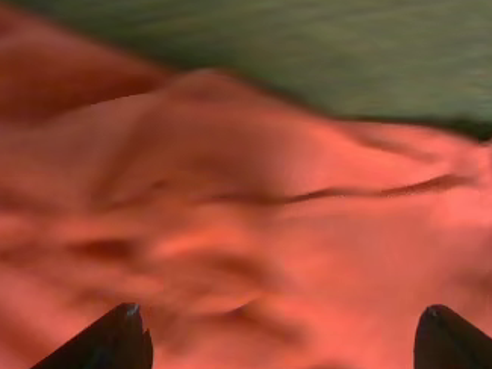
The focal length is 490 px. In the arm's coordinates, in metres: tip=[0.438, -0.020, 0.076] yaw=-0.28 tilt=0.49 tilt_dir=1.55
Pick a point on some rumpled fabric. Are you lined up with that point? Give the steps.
Rumpled fabric: at (253, 229)
Spot straight below the gripper: (311, 257)
Offset right in the picture ≈ -0.022 m
Offset up in the picture ≈ 0.010 m
Picture right, in the arm's axes = (cos(yaw), sin(yaw)) = (cos(-0.28), sin(-0.28)) = (0.961, -0.276)
Picture up, in the arm's axes = (-sin(yaw), cos(yaw)) = (0.276, 0.961)
Move = offset right × picture right + offset up × picture up = -0.022 × (0.961, -0.276) + 0.010 × (0.276, 0.961) = (-0.018, 0.016) m
New position = tip + move = (0.438, -0.020) + (-0.018, 0.016) = (0.420, -0.004) m
Length of the move = √((-0.018)² + 0.016²) = 0.024 m
Lined up (within 0.02 m)? 0.024 ≥ 0.02, so no
